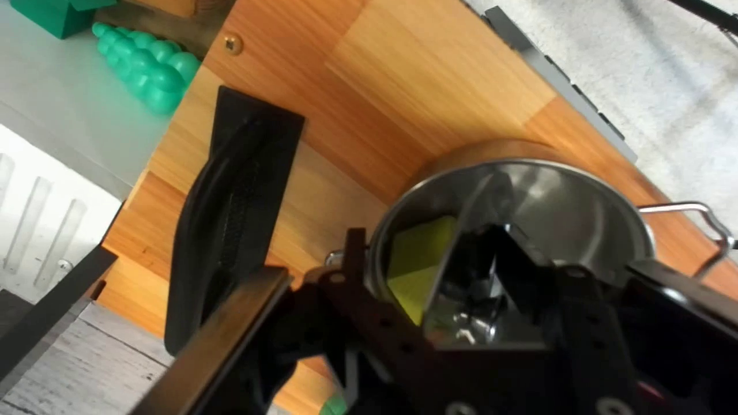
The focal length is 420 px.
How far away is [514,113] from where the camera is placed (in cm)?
15.2

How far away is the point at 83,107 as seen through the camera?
228 millimetres

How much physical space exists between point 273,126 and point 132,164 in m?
0.103

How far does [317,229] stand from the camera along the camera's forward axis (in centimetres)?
19.2

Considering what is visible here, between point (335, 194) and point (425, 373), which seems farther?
point (335, 194)

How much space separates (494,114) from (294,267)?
117mm

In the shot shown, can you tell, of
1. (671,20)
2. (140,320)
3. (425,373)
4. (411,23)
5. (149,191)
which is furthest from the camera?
(671,20)

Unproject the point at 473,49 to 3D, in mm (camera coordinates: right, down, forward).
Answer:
(35, -54, 143)

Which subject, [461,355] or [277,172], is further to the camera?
[277,172]

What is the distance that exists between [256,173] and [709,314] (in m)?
0.153

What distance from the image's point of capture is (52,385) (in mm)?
213

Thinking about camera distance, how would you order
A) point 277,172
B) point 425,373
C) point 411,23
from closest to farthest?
point 425,373, point 411,23, point 277,172

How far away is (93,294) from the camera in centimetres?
24.5

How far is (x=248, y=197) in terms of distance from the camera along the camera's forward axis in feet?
0.599

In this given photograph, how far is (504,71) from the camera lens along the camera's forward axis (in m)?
0.145

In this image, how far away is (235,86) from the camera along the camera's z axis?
162 mm

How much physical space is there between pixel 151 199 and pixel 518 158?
165 mm

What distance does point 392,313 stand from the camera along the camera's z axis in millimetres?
98

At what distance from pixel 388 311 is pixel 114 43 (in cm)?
24.9

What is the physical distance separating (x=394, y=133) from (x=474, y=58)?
3.9 centimetres

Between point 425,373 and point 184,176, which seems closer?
point 425,373

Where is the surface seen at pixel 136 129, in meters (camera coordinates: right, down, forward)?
(-0.131, -0.044, 0.240)

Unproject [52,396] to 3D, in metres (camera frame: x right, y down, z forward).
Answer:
(-0.157, 0.094, 0.210)
